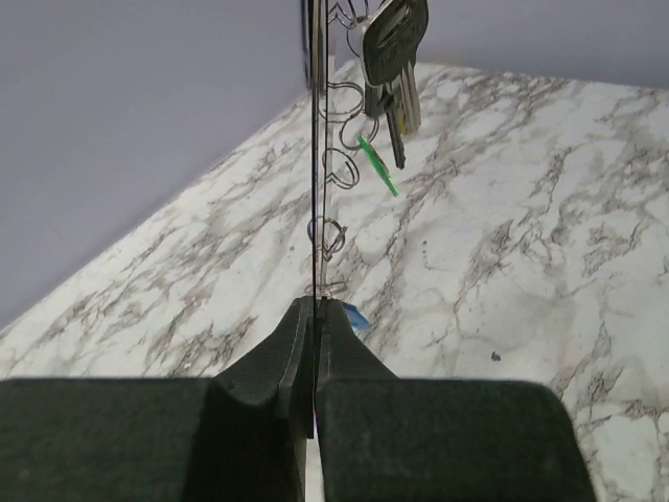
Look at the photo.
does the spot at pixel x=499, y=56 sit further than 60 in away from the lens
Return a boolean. false
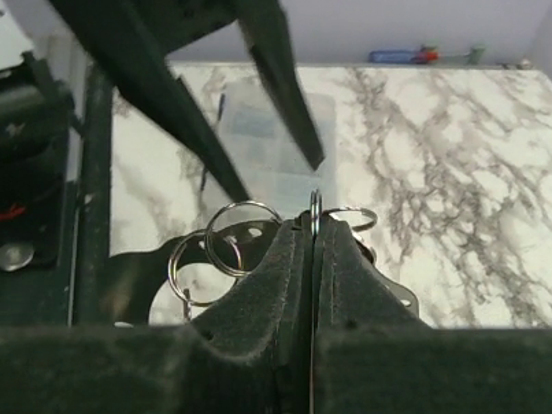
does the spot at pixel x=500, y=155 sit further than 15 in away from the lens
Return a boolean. true
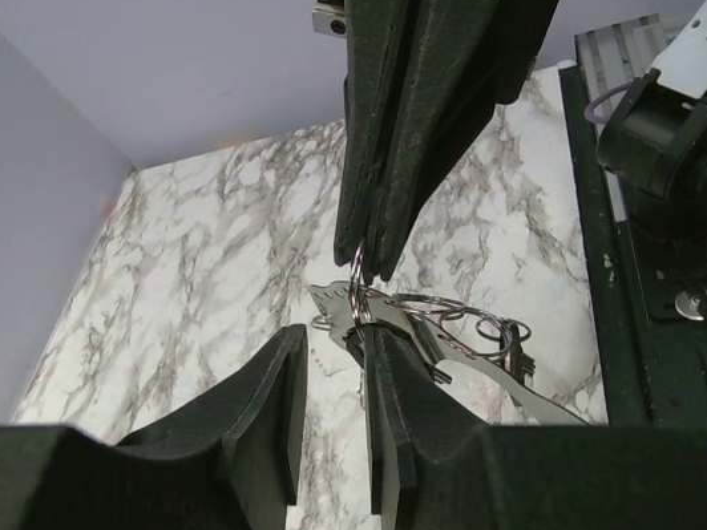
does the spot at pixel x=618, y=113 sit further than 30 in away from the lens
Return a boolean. false
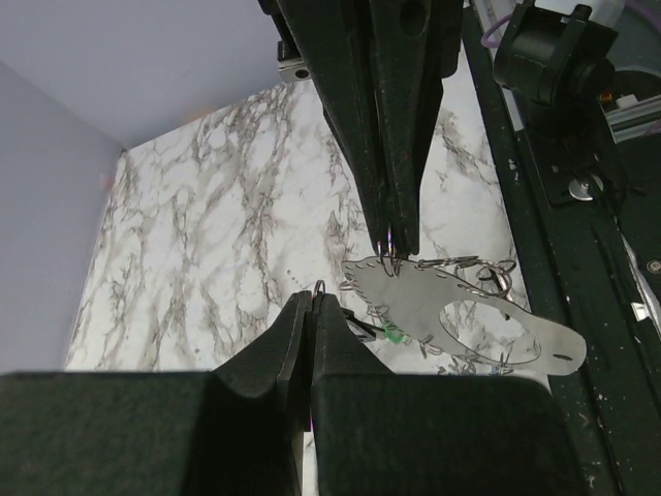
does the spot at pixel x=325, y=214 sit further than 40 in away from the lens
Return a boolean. false
